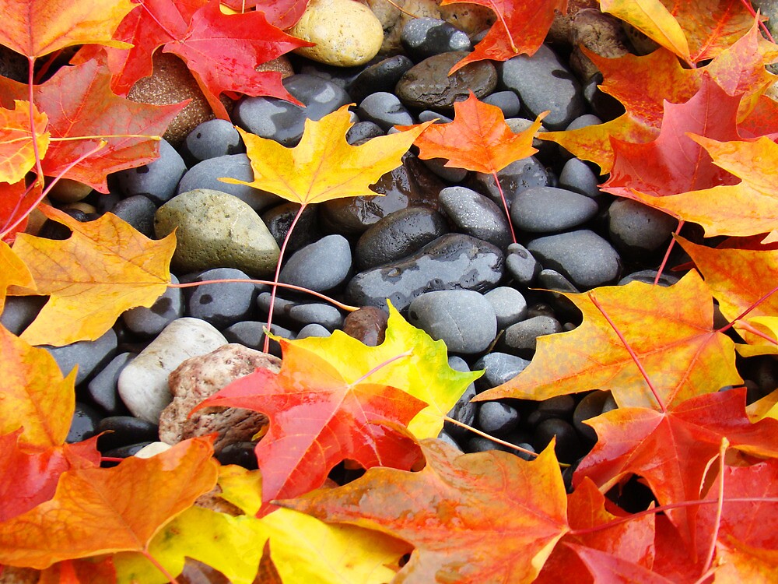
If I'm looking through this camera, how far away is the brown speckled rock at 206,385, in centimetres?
37.1 centimetres
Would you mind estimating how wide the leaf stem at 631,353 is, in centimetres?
0.2 centimetres
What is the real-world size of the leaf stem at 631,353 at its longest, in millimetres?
58 millimetres
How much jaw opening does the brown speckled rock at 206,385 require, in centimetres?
5.5 centimetres
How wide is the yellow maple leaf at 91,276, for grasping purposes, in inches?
3.2 inches
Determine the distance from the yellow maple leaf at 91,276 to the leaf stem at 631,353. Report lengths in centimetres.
24.0 centimetres
